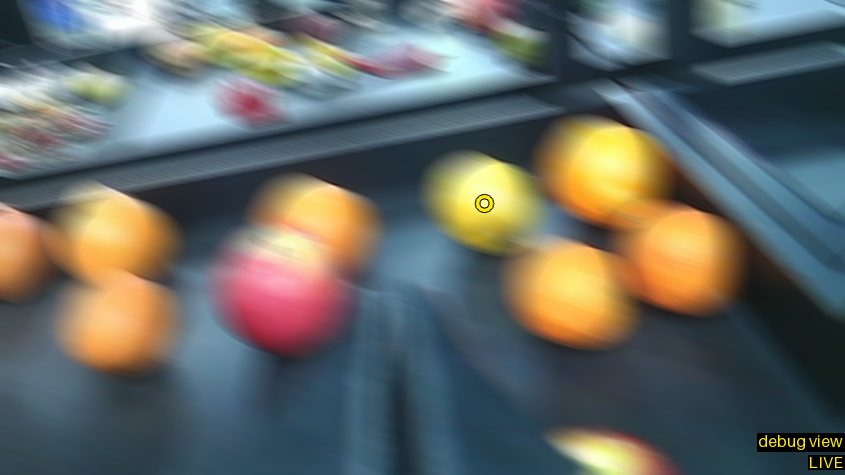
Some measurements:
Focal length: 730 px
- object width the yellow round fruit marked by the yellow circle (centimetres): 8
